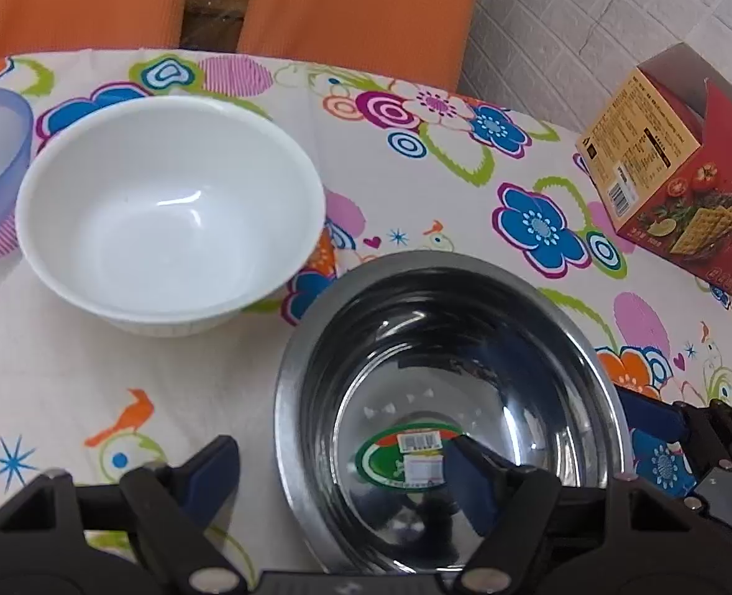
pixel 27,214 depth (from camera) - 13 cm
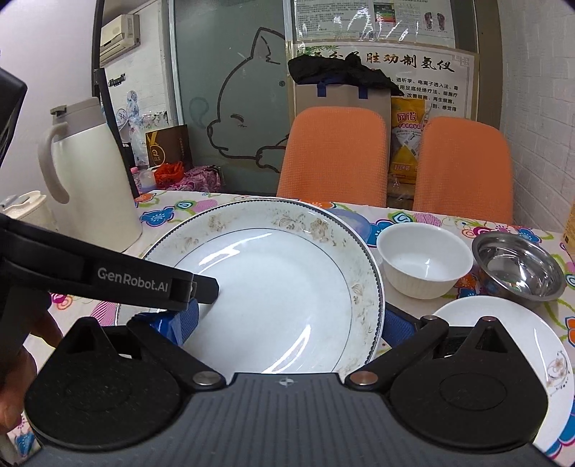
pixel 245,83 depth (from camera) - 136 cm
